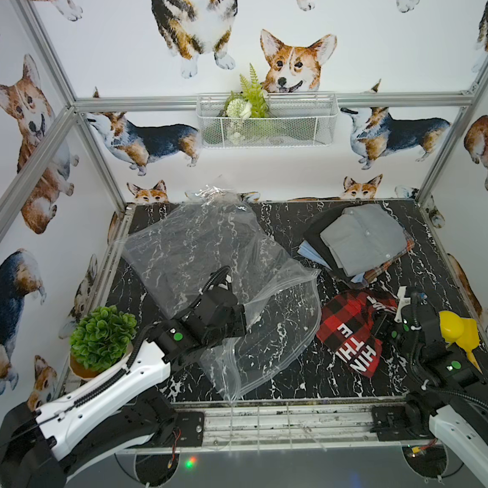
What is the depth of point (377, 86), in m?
0.940
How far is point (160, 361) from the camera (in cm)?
51.1
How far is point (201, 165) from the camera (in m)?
1.147
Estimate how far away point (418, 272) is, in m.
1.037
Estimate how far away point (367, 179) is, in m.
1.217
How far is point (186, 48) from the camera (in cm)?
85.1
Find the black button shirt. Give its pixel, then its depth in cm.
(309, 218), 119.6 cm
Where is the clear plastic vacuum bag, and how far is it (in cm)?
(179, 245), 111.6 cm
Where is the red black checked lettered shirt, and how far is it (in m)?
(344, 325), 0.880 m
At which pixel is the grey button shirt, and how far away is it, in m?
(359, 239), 0.966 m
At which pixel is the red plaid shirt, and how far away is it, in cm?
(371, 275), 101.2 cm
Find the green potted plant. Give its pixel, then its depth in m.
(102, 338), 0.729 m
